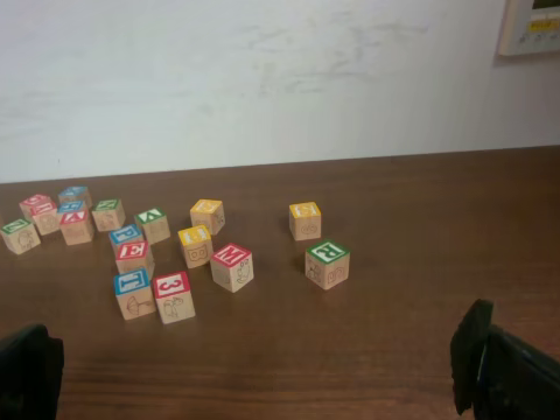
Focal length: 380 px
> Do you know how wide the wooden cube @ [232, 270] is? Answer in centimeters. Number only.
4.1
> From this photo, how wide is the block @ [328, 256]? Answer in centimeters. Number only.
4.0
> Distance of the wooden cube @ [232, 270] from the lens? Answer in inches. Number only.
13.8
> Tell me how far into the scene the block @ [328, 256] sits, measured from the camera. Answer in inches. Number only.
13.8
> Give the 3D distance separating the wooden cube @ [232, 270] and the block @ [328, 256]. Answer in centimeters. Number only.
8.9
